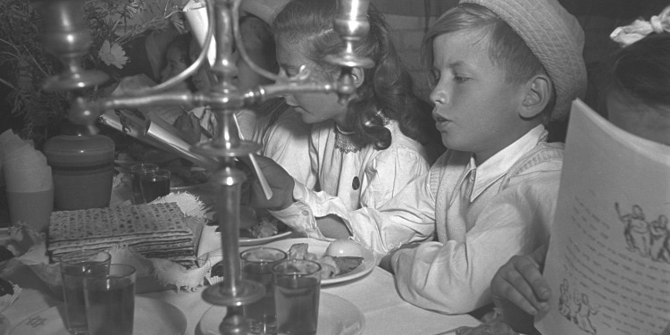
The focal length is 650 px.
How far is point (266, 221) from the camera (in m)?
1.43
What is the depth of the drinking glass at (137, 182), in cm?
158.4
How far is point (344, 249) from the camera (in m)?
1.25
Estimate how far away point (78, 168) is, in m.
1.48
